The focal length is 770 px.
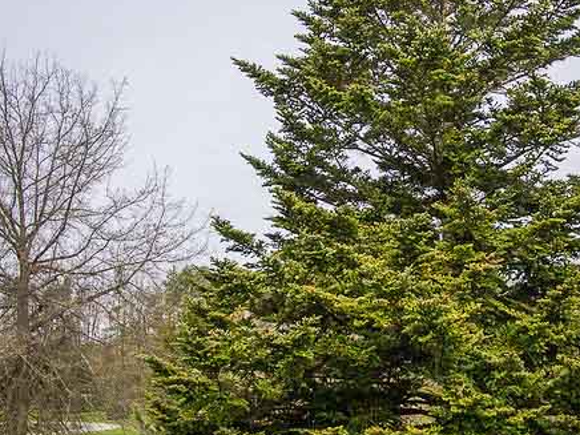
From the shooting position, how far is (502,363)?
10.8m

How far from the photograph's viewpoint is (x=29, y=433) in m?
18.5

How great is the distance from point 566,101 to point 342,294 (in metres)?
5.20

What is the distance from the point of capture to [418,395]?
1232 cm

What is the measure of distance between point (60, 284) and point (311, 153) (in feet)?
27.6

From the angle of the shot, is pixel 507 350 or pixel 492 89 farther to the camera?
pixel 492 89

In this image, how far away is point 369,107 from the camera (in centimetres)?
1309

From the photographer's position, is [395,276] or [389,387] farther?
[389,387]

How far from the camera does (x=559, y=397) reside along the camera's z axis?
1144cm

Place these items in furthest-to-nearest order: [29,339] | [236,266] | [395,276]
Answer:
[29,339] → [236,266] → [395,276]

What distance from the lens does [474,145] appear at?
43.3ft

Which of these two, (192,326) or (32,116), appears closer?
(192,326)

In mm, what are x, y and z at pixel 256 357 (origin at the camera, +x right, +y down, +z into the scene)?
(-487, 2079, 11785)

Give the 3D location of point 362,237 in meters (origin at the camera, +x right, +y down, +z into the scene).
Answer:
(1.17, 0.32, 12.35)

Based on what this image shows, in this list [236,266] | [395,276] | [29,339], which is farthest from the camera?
[29,339]

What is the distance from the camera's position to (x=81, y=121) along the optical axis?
20092 millimetres

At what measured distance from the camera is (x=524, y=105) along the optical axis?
1294cm

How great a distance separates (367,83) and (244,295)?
4475mm

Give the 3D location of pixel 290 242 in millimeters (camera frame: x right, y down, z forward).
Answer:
(24, 414, 12925)

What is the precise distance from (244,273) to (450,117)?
15.0 ft

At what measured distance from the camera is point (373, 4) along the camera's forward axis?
556 inches

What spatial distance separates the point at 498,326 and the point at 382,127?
394cm

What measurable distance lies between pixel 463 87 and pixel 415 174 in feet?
6.13
